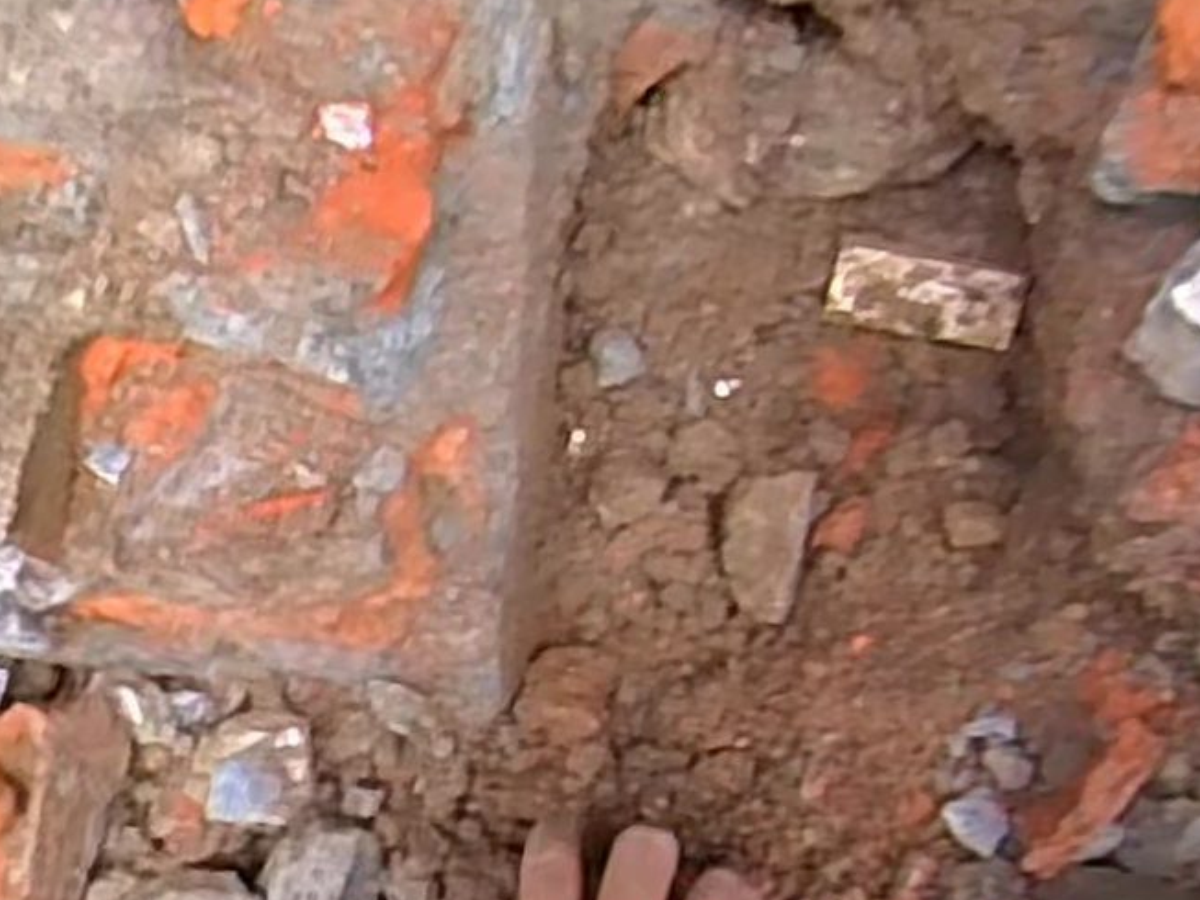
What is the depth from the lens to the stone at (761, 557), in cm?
58.0
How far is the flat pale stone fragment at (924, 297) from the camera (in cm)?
59.3
